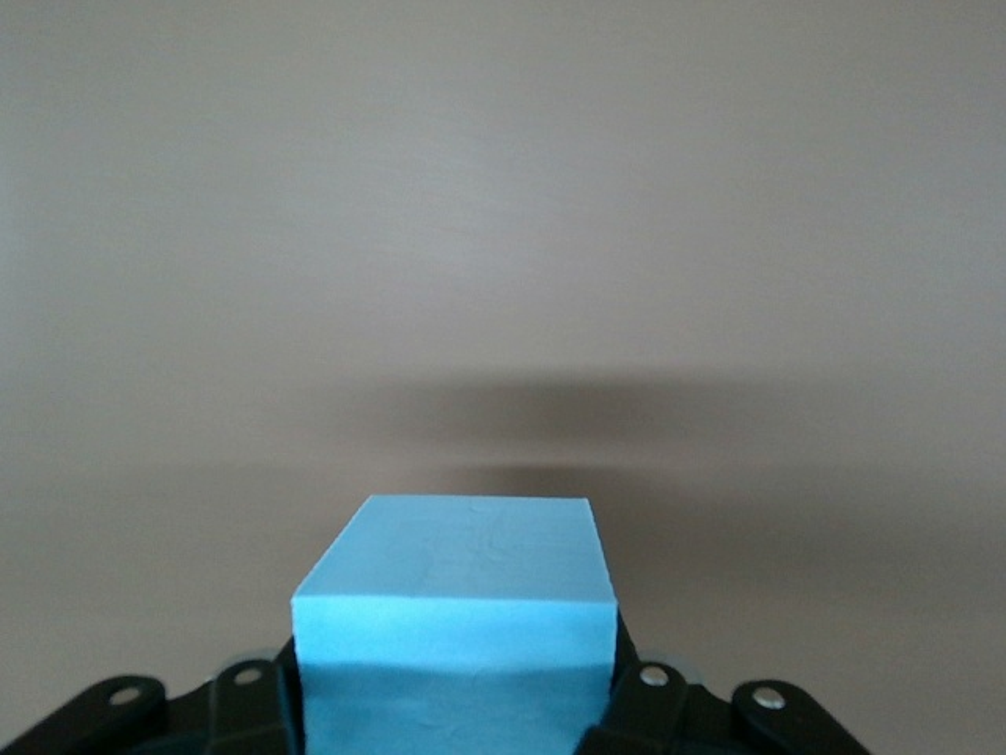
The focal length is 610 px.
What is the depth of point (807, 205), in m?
0.260
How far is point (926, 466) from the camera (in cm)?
27.7
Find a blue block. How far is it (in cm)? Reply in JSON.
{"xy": [456, 620], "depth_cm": 12.0}
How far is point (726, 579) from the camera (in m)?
0.288
